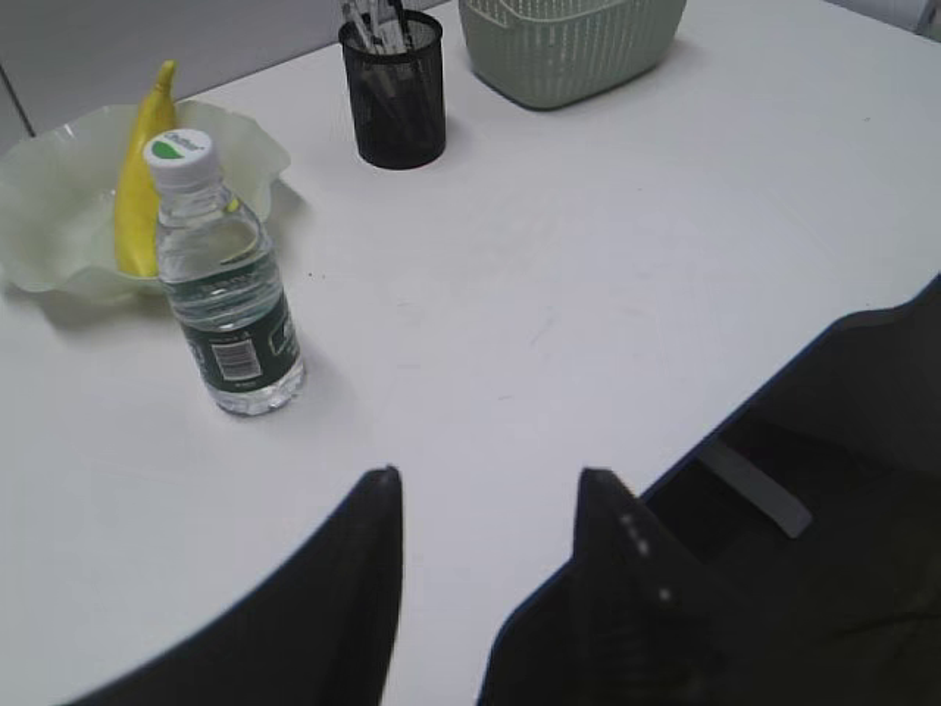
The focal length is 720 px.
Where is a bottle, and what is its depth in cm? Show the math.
Pixel: (221, 278)
Endpoints: (162, 285), (273, 257)
Span in pixels = √((273 - 162)² + (285 - 257)²) = 114 px
True span ≈ 5.6 cm
Depth = focal length · true span / span in pixels = 720 · 5.6 / 114 = 35.4 cm
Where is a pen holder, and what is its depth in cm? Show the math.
Pixel: (397, 88)
Endpoints: (350, 99), (442, 83)
Span in pixels = √((442 - 350)² + (99 - 83)²) = 93 px
True span ≈ 7.5 cm
Depth = focal length · true span / span in pixels = 720 · 7.5 / 93 = 58.1 cm
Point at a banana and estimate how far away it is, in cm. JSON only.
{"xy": [136, 197], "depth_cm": 51.8}
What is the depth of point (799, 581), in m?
1.061
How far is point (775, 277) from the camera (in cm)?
51.6
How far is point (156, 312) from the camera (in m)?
0.496
